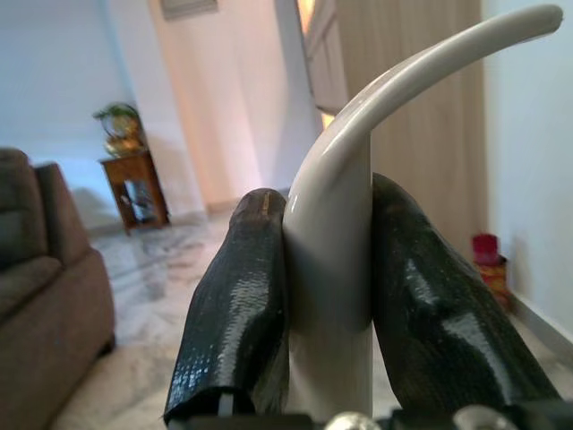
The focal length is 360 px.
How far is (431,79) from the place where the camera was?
0.216 ft

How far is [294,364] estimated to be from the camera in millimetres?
82

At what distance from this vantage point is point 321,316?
0.255 ft

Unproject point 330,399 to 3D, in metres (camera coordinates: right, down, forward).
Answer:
(0.010, 0.045, 0.086)

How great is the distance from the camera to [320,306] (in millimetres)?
77

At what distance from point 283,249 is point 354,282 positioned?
0.02 m

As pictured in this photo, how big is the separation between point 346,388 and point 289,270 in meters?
0.04

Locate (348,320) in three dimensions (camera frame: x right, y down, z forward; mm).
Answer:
(13, 24, 79)

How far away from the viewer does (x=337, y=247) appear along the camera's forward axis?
0.07m

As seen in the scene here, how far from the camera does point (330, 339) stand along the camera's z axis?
80 mm

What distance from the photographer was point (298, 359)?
0.268 feet

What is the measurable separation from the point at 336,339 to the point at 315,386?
14 mm

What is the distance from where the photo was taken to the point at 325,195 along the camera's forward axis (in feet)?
0.23

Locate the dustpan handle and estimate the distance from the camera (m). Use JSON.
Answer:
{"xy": [332, 233], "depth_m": 0.072}

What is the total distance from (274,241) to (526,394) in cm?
5.8
